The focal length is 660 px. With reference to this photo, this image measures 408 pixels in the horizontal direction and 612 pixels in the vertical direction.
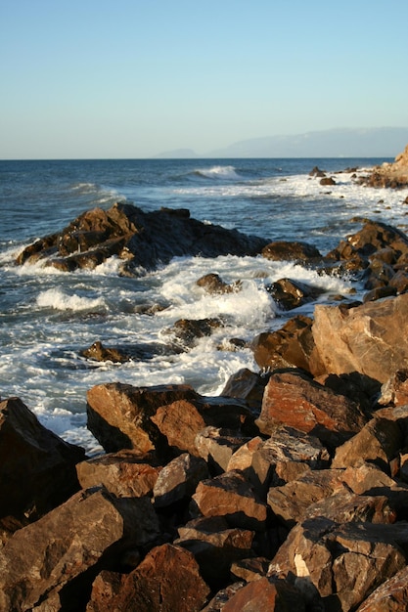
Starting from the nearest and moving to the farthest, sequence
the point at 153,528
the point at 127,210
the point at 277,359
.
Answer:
the point at 153,528, the point at 277,359, the point at 127,210

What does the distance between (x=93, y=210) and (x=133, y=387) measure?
1560 cm

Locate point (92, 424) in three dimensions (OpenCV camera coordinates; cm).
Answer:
(-121, 129, 718)

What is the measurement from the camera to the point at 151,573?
161 inches

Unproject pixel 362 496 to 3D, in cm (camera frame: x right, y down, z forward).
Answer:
(105, 126, 439)

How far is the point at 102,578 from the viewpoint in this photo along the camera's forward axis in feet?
13.5

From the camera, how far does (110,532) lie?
437 centimetres

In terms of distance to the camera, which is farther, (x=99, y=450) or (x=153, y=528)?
(x=99, y=450)

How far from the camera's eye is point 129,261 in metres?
19.1

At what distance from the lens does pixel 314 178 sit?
66.9 metres

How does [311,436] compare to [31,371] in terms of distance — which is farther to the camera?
[31,371]

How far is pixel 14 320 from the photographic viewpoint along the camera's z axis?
1437cm

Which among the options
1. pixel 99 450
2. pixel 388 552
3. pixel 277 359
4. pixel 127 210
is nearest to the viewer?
pixel 388 552

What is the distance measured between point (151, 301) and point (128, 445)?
29.6 feet

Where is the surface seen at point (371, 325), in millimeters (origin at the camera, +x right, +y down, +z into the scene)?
(2028, 231, 8008)

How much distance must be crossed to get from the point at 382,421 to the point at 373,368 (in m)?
2.15

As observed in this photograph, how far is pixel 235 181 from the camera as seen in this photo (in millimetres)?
66688

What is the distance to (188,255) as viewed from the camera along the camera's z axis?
2088cm

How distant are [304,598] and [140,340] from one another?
29.1 feet

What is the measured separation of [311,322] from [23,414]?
5.81 meters

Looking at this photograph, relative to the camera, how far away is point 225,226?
2858 centimetres

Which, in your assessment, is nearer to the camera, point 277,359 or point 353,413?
point 353,413

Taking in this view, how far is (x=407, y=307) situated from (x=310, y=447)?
10.5ft
